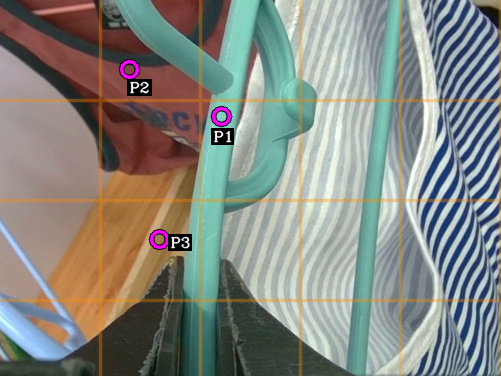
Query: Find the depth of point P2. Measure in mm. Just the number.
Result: 497
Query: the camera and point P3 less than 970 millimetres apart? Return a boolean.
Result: true
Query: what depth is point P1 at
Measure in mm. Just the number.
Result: 132
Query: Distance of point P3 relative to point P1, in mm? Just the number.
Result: 589
